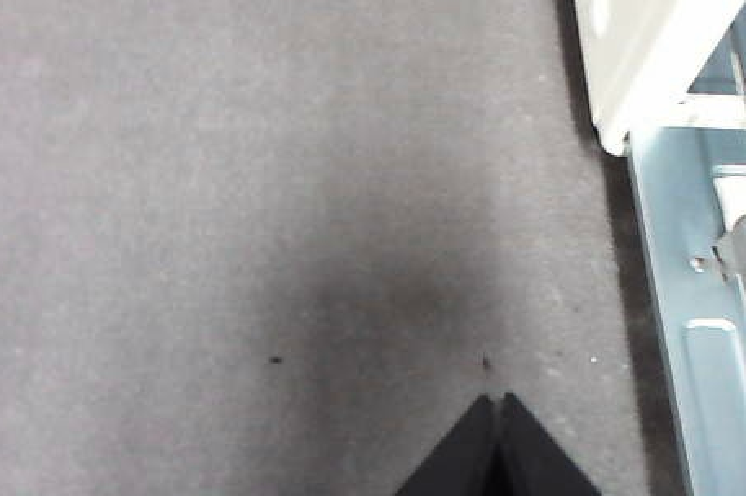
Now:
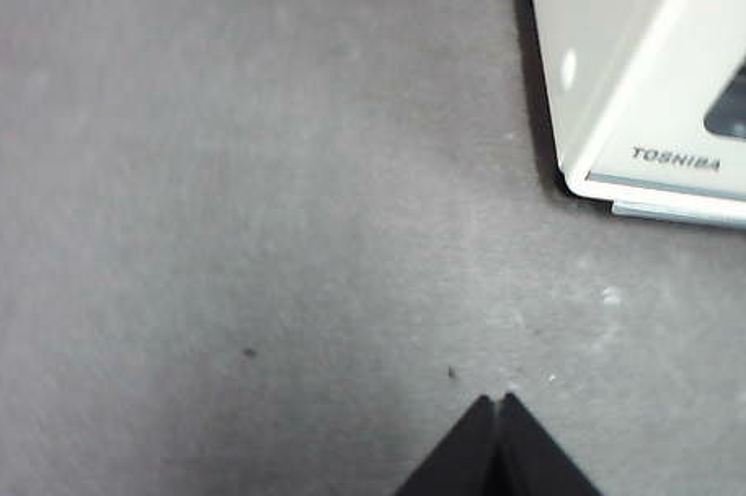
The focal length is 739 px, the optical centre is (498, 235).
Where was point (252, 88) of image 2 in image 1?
[256, 51]
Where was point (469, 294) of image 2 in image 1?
[503, 271]
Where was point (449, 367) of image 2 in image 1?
[483, 358]
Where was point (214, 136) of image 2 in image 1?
[220, 114]
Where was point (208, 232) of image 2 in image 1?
[223, 228]
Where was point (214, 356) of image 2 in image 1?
[241, 367]
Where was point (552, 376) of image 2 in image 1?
[594, 357]
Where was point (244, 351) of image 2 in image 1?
[270, 359]
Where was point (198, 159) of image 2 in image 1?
[205, 143]
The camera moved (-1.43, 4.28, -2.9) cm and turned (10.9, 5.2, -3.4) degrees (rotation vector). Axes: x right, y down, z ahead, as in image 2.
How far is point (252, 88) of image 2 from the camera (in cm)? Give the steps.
In image 1: (256, 51)
Lens distortion: small
Without the rotation = (256, 51) rotated by (-10.9, -5.2, 3.4) degrees = (195, 176)
Shift in y = 176 − 88 = 88 px
Pixels from centre = 176 − 235 = -59 px
Depth = (focal length × move down − pixels from centre × move ahead) / shift = (739 × 4.28 − (-59) × (-2.9)) / 88 = (3162.92 − 171.1) / 88 = 2991.82 / 88 = 34.0 cm
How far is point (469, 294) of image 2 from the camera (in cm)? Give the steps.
In image 1: (503, 271)
Lens distortion: small
Without the rotation = (503, 271) rotated by (-10.9, -5.2, 3.4) degrees = (428, 414)
Shift in y = 414 − 294 = 120 px
Pixels from centre = 414 − 235 = 179 px
Depth = (focal length × move down − pixels from centre × move ahead) / shift = (739 × 4.28 − 179 × (-2.9)) / 120 = (3162.92 − (-519.1)) / 120 = 3682.02 / 120 = 30.7 cm
